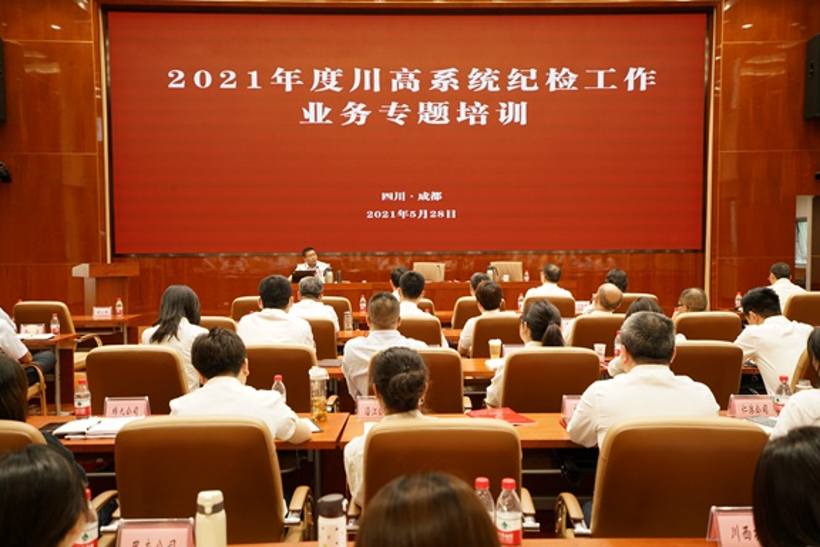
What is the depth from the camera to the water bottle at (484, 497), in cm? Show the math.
Opposite edges: (484, 476), (494, 525)
Real size parallel to the image plane ≈ 12.6 cm
Size in the image = √((494 - 484)² + (525 - 476)²) = 50 px
Focal length ≈ 800 px
Depth = focal length · real size / size in the image = 800 · 12.6 / 50 = 201.6 cm
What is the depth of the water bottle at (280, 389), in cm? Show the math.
Opposite edges: (276, 374), (284, 400)
Real size parallel to the image plane ≈ 11.7 cm
Size in the image = √((284 - 276)² + (400 - 374)²) = 27 px
Depth = focal length · real size / size in the image = 800 · 11.7 / 27 = 346.7 cm
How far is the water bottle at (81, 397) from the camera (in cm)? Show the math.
Opposite edges: (82, 377), (82, 417)
Real size parallel to the image plane ≈ 17.0 cm
Size in the image = 417 - 377 = 40 px
Depth = focal length · real size / size in the image = 800 · 17.0 / 40 = 340.0 cm
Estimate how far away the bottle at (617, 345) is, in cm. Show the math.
Opposite edges: (617, 331), (617, 357)
Real size parallel to the image plane ≈ 15.6 cm
Size in the image = 357 - 331 = 26 px
Depth = focal length · real size / size in the image = 800 · 15.6 / 26 = 480.0 cm
